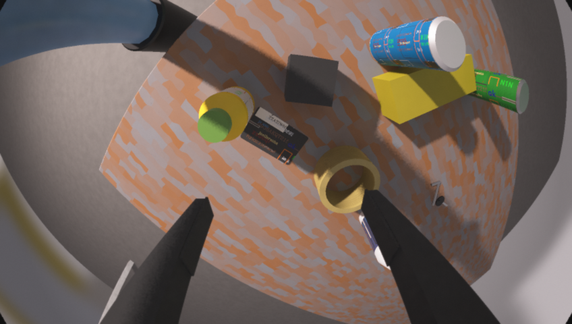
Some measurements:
depth separation point (x=226, y=14) to the hex key at (x=436, y=191) - 14.2 cm
depth difference (point (x=273, y=185) farther than the block at (x=421, y=89)) - 11.4 cm
camera-to-card at (x=273, y=136) distance - 28.7 cm
range to point (x=131, y=245) - 148.8 cm
the can at (x=421, y=45) observed depth - 13.0 cm
